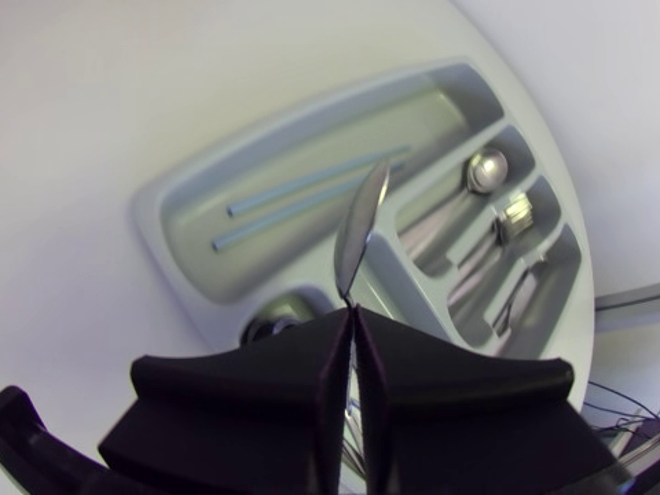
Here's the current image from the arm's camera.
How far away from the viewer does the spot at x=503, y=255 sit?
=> 288mm
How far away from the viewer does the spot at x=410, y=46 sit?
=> 333mm
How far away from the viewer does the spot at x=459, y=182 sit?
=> 293mm
